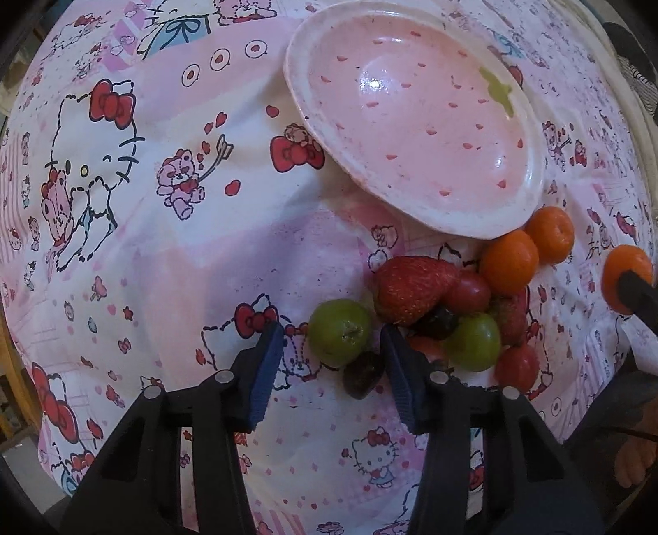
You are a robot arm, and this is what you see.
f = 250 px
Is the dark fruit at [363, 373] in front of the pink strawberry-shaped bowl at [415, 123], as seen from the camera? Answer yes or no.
Yes
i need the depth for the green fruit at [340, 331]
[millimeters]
Depth: 108 millimeters.
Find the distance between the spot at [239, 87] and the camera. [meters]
Depth: 0.113 meters.
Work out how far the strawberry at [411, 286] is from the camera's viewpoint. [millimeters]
Depth: 110 millimeters.
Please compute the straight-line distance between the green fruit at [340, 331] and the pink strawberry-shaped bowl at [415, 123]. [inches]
Looks like 5.4 inches.
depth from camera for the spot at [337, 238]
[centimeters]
It's roughly 12.7 centimeters from the lens.
